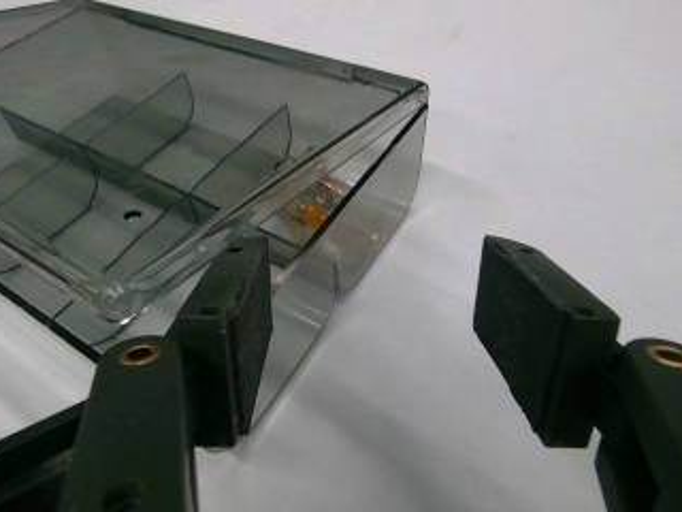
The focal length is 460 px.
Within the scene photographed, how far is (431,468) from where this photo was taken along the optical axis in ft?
0.411

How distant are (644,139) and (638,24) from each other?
0.108 m

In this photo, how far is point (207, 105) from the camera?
219 millimetres

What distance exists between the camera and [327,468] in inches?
4.99

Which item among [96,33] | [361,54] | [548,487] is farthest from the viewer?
[361,54]

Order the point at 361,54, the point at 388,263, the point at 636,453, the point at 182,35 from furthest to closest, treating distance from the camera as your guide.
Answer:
the point at 361,54, the point at 182,35, the point at 388,263, the point at 636,453

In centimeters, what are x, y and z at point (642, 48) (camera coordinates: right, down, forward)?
(16.2, -11.2, 24.9)

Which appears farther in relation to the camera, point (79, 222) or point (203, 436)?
point (79, 222)

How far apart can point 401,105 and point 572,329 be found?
0.334 feet

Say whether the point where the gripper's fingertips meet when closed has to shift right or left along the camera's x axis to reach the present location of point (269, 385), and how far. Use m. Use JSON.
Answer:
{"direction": "left", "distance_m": 0.029}

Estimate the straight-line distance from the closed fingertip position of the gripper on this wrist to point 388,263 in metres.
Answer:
0.058

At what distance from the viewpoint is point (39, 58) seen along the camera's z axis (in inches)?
8.17

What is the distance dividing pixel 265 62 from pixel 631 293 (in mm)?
155

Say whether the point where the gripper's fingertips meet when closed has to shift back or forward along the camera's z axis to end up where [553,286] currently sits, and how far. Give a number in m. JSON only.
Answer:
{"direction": "back", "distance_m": 0.035}

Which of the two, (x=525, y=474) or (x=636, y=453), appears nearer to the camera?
(x=636, y=453)

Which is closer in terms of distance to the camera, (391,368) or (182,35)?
(391,368)

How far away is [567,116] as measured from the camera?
8.50 inches

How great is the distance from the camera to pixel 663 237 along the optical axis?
0.169 m

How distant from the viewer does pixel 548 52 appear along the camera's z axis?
252 millimetres

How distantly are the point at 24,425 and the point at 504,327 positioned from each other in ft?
0.462

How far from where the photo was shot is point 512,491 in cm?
12.1

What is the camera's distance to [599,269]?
162 mm

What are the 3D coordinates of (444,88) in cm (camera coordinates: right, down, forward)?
(5.3, -8.5, 23.6)

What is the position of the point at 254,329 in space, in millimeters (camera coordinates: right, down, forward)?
(-16, 13, 83)

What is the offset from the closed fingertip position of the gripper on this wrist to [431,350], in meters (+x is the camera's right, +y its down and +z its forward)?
(0.021, 0.023, 0.034)

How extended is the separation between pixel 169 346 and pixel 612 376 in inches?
2.58

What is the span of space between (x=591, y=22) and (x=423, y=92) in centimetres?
18.4
